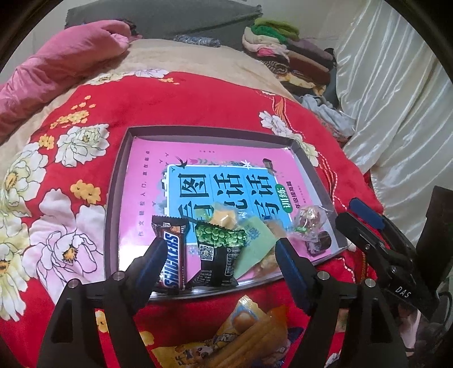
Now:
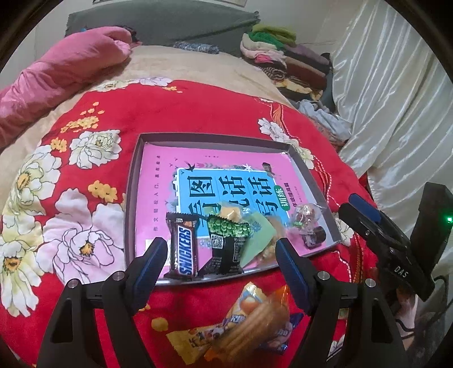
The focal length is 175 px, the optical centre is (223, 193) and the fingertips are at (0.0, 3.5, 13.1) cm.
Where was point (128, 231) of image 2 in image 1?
[111, 237]
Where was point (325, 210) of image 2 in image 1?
[331, 213]
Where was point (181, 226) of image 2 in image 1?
[168, 232]
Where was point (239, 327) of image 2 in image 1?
[230, 345]
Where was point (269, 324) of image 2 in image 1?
[265, 342]
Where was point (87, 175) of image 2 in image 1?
[71, 174]
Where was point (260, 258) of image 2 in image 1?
[257, 268]
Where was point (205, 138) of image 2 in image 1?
[200, 131]
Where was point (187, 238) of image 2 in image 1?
[174, 246]
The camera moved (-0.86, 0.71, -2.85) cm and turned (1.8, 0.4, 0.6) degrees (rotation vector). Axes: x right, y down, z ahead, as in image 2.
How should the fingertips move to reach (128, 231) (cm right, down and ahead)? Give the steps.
Same point in image 1: (111, 237)
Lens distortion: too large to triangulate
Estimated depth ≈ 17.1 cm
Right of the camera ≈ -10.5 cm
Down from the camera ≈ 4.2 cm
Offset = (right, down, depth) − fingertips = (-10.5, 4.2, 17.1) − (0.0, 3.5, 13.1) = (-10.5, 0.7, 4.0) cm
Between the fingers? no
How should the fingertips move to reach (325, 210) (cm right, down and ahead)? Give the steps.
Same point in image 1: (331, 213)
Lens distortion: too large to triangulate
Estimated depth ≈ 26.9 cm
Right of the camera ≈ 18.0 cm
Down from the camera ≈ 2.8 cm
Offset = (right, down, depth) − fingertips = (18.0, 2.8, 26.9) − (0.0, 3.5, 13.1) = (18.0, -0.7, 13.8) cm
Between the fingers? no
